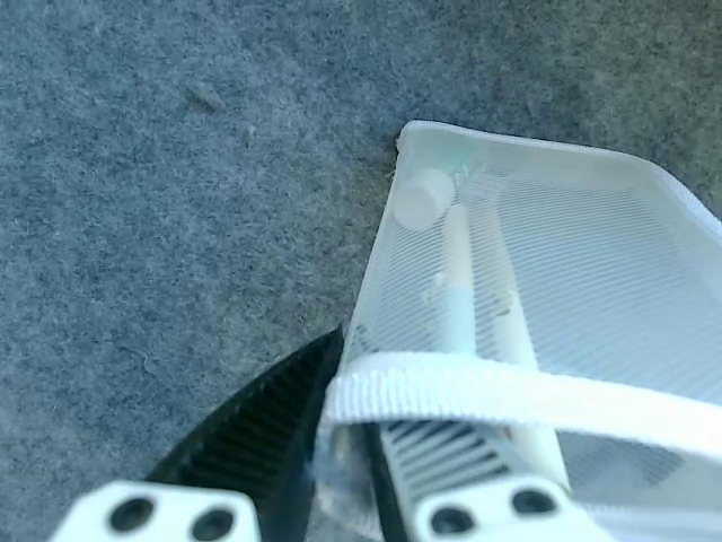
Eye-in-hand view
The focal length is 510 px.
viewer distance to the spot at pixel (172,400) - 26.5 cm
the spot at pixel (584,159) depth - 28.8 cm
depth of the spot at pixel (47,340) - 25.5 cm
